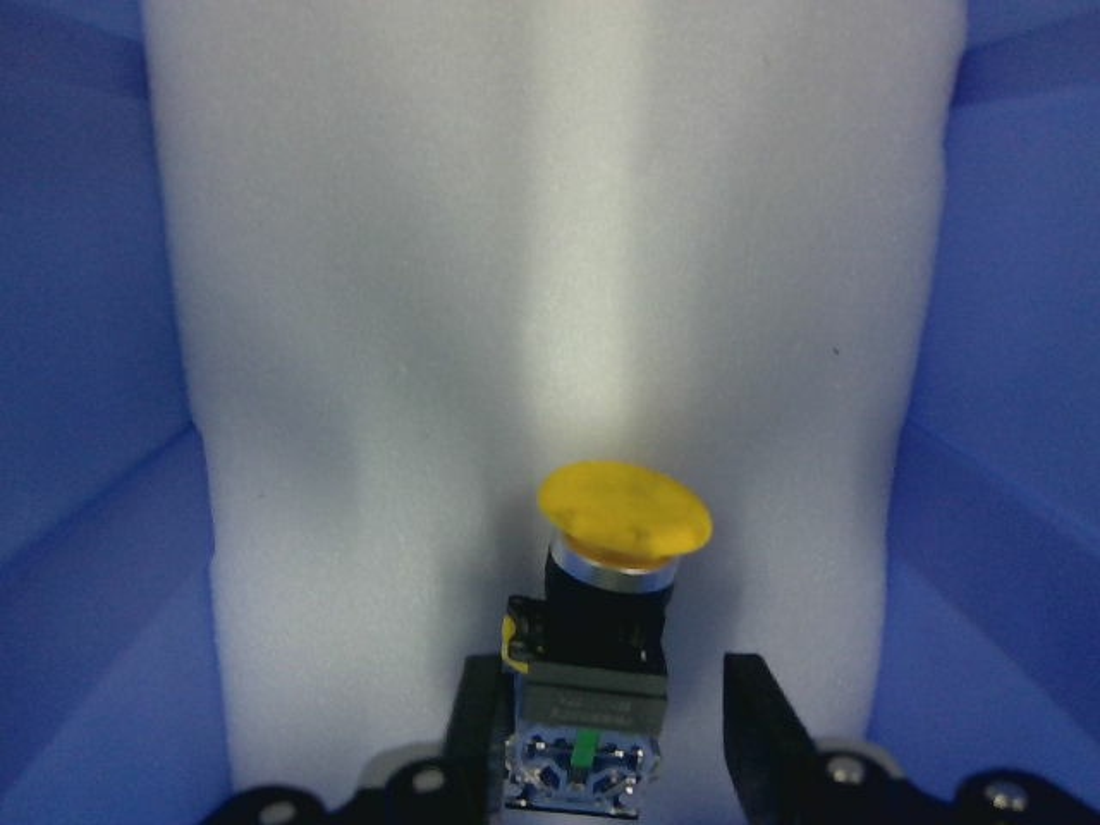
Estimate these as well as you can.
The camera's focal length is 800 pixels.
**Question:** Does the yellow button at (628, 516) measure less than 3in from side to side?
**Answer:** Yes

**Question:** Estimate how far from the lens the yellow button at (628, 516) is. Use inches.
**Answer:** 6.8in

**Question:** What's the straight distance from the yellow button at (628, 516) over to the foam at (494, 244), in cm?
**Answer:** 6.8cm

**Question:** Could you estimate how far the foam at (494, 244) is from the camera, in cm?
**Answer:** 18.2cm

